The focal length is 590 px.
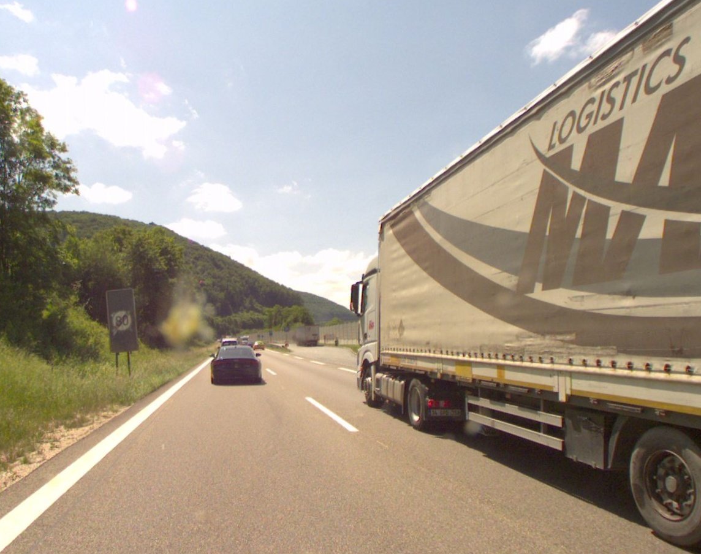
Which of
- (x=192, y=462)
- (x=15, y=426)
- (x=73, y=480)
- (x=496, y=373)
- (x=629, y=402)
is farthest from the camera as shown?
(x=15, y=426)

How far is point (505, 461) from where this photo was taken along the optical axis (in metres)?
7.82

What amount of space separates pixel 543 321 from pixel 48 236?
3158cm

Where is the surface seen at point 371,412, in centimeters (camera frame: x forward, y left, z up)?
(1276, -35, -284)

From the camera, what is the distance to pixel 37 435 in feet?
30.2

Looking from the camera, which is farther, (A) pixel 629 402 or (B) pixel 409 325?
(B) pixel 409 325

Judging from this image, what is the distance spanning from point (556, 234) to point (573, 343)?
42.1 inches

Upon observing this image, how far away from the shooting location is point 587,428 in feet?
19.7

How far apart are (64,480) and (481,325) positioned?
5.38m

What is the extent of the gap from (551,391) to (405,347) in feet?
15.4

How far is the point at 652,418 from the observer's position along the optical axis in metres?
5.20

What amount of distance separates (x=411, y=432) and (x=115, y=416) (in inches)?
236

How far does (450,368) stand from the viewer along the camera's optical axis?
9.05 metres

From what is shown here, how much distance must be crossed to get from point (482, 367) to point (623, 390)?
2664 millimetres

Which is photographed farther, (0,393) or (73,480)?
(0,393)

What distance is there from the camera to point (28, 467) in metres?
6.61

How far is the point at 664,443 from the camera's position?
5.24 metres

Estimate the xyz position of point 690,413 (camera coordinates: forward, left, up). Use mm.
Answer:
(4767, -2302, -981)

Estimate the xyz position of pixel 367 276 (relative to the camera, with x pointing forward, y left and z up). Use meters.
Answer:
(14.80, -0.28, -0.01)

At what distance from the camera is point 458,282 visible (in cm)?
878

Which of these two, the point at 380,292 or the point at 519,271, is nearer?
the point at 519,271

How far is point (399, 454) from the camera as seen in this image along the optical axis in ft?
26.4

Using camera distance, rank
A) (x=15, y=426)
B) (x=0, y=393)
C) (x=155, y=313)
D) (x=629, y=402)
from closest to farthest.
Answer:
(x=629, y=402) < (x=15, y=426) < (x=0, y=393) < (x=155, y=313)
